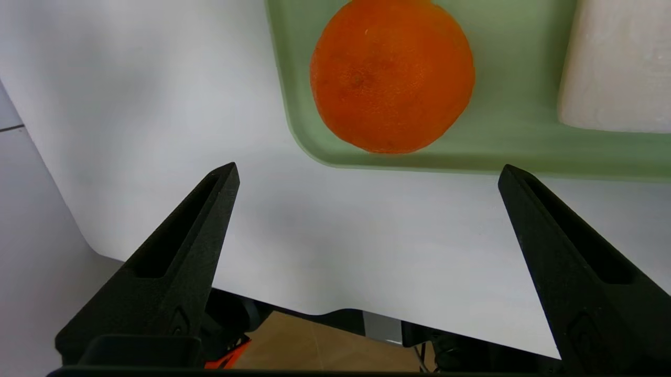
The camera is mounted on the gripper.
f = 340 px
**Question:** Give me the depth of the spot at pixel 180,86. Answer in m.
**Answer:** 0.28

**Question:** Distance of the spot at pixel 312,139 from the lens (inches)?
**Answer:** 10

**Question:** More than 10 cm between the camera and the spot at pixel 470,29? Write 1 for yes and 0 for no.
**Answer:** 1

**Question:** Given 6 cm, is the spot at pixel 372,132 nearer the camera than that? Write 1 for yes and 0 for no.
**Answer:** 0

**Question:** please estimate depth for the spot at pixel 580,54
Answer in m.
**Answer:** 0.14

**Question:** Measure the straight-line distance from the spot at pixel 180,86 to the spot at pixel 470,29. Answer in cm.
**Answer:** 23

